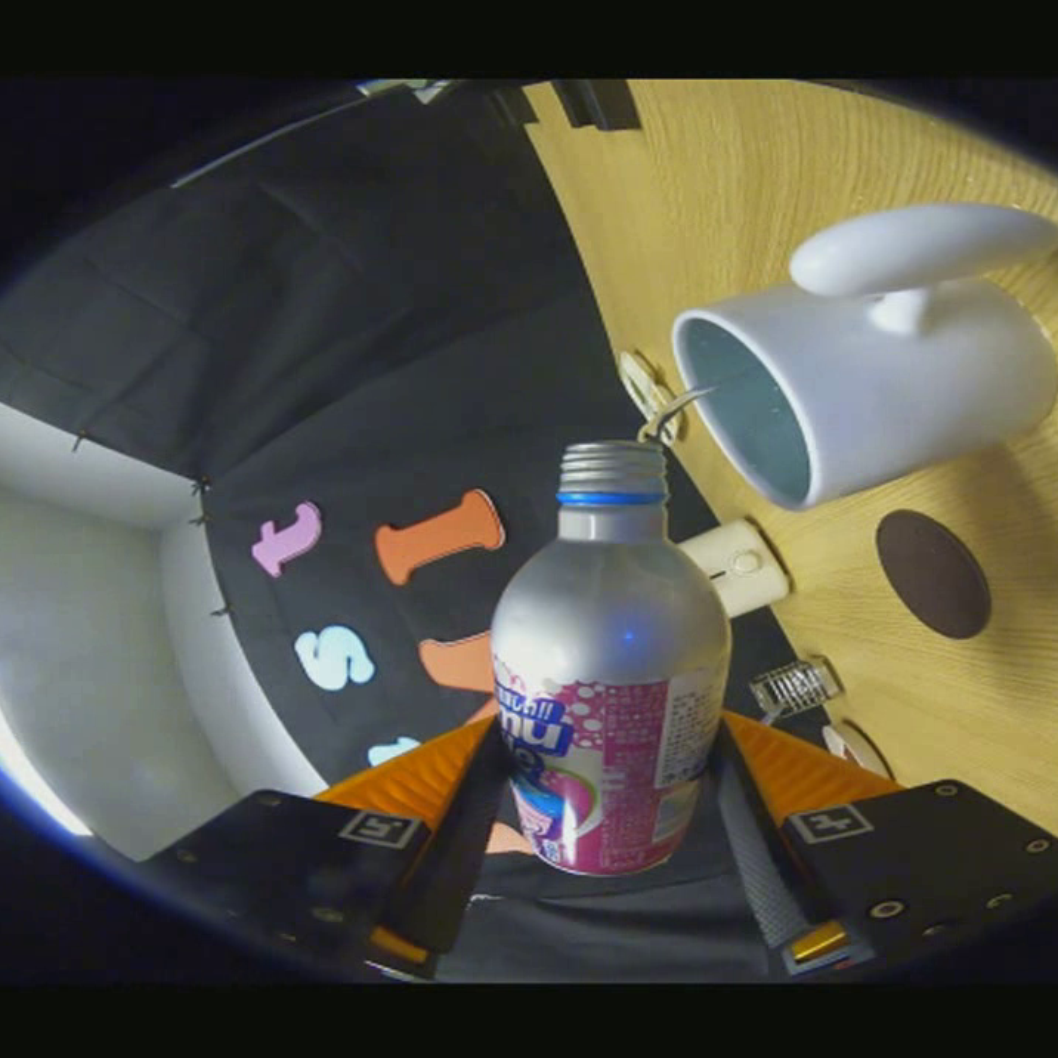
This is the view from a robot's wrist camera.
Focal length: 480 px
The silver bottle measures 5 cm across.
